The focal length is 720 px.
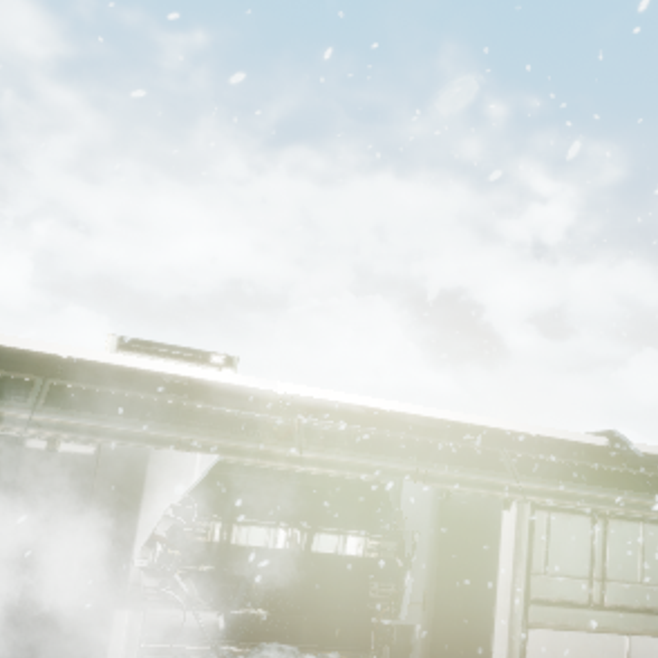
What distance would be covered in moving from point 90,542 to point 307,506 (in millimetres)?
9826

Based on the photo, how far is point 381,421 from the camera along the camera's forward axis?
12.8 metres

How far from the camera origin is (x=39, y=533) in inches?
349

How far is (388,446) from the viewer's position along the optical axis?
1561 cm

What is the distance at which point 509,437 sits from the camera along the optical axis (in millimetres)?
13588

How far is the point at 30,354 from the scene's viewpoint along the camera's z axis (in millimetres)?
11828

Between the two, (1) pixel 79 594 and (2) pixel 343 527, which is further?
(2) pixel 343 527

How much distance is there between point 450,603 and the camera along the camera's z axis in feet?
32.6

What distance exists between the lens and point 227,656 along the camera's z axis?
30.0 ft

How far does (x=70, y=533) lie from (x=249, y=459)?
7.97ft

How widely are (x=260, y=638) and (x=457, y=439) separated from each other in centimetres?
624

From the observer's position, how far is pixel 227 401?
12.0 metres

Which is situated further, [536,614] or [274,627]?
[274,627]

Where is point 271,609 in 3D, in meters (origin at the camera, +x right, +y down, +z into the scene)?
(-1.33, 6.75, 16.37)

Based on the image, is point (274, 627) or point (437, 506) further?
point (274, 627)

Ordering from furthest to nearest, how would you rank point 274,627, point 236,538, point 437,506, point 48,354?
point 236,538, point 274,627, point 48,354, point 437,506

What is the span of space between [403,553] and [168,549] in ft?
24.9

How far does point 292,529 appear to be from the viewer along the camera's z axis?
1754cm

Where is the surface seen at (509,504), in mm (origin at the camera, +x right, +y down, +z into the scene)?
(2769, 2768, 10547)

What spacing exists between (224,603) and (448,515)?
7.81 metres

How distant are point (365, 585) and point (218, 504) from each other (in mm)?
4336

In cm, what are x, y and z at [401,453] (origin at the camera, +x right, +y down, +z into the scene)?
(166, 292, 1580)

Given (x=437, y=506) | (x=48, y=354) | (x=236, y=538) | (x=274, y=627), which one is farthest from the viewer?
(x=236, y=538)
